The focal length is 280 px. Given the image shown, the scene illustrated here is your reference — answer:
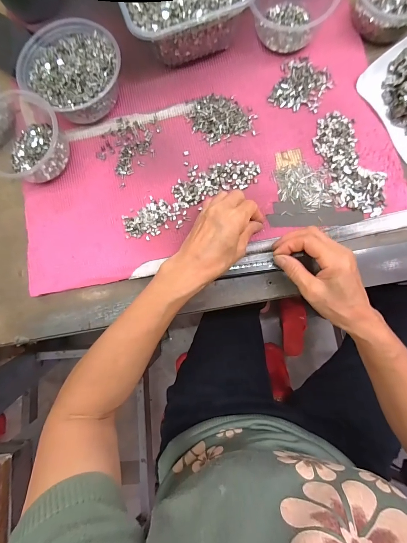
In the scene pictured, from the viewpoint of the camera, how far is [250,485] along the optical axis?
0.829 feet

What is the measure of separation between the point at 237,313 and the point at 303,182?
331mm

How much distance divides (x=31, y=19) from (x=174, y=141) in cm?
31.7

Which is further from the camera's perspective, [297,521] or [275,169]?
[275,169]

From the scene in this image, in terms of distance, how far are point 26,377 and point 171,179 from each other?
0.835m

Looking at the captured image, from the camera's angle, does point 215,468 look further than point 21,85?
No

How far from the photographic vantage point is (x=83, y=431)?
0.269m

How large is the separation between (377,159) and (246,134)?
18.0 centimetres

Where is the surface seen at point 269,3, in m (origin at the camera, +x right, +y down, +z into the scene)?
(0.093, -0.381, 0.392)

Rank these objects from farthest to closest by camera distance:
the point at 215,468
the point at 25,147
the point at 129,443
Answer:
the point at 129,443 > the point at 25,147 > the point at 215,468

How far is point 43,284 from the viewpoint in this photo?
380 millimetres

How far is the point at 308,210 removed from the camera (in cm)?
37.0

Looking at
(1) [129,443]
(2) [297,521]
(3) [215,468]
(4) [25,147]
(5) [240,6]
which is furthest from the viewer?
(1) [129,443]

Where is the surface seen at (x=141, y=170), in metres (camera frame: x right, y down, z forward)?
(-0.090, -0.146, 0.396)

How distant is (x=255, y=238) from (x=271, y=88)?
223mm

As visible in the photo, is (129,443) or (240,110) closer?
(240,110)

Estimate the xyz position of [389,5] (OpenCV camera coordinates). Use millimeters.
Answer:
(269, -384, 398)

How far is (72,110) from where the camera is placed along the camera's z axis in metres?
0.363

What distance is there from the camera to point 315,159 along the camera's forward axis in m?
0.377

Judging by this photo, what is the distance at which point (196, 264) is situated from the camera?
0.975 ft

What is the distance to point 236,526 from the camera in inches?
8.55

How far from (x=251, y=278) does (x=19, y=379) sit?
827 millimetres

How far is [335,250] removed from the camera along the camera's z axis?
29.2 cm
